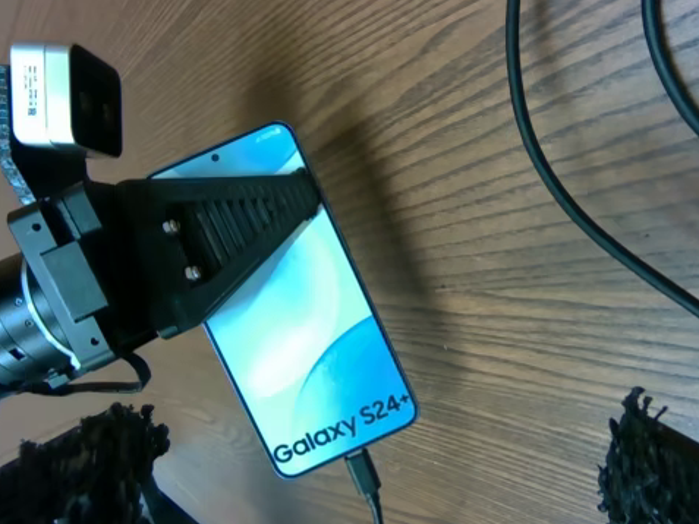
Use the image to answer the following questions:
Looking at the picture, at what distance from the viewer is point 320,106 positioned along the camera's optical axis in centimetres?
27.0

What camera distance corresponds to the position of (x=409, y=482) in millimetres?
328

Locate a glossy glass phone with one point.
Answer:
[315,343]

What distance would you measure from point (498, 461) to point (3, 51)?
87.1 centimetres

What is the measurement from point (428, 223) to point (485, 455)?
0.450ft

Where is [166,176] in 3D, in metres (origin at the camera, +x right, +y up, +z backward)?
(-0.079, 0.037, -0.213)

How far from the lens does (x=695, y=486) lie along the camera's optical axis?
6.7 cm

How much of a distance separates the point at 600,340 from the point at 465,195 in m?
0.086

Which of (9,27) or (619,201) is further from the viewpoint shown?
(9,27)

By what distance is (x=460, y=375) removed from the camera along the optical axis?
0.257m

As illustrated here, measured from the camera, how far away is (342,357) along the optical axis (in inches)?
8.75

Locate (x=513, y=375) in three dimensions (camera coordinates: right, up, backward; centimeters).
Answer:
(8.2, -5.6, -23.1)

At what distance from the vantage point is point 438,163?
0.223 m

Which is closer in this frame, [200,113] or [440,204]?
[440,204]

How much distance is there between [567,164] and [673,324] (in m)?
0.072

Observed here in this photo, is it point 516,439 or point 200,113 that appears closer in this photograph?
point 516,439

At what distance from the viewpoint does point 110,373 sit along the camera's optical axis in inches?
35.71

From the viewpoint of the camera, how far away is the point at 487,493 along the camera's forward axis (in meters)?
0.274
